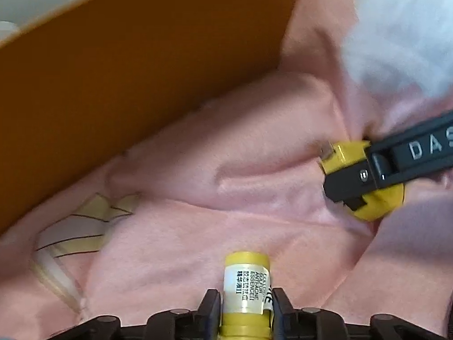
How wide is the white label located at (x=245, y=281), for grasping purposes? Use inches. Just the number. 0.7
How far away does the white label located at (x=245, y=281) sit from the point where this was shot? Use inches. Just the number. 5.3
